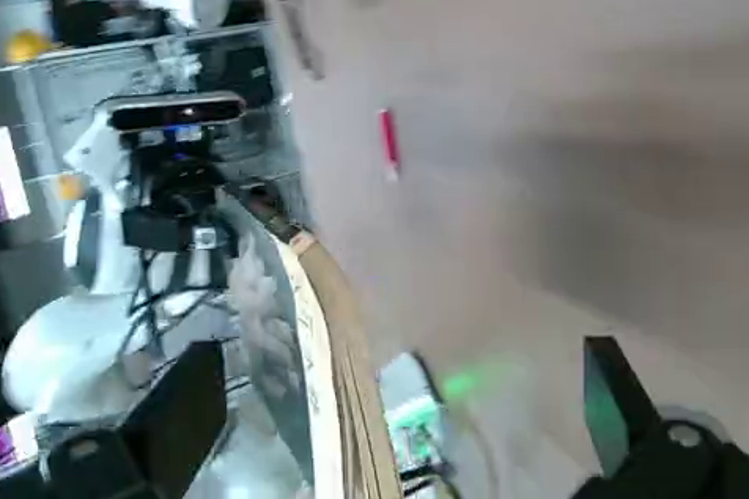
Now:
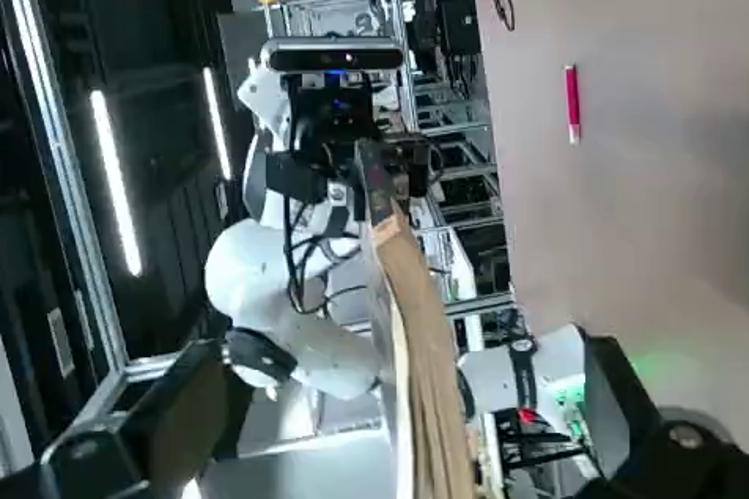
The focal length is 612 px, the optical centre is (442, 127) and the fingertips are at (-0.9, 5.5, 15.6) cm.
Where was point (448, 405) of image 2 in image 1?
[371, 405]
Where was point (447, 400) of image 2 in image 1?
[371, 399]
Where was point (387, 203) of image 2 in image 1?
[287, 227]
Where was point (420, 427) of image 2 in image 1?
[348, 425]
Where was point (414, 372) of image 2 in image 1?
[339, 369]
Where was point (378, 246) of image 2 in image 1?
[298, 255]
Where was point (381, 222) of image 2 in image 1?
[292, 239]
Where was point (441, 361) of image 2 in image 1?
[367, 351]
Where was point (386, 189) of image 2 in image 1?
[278, 217]
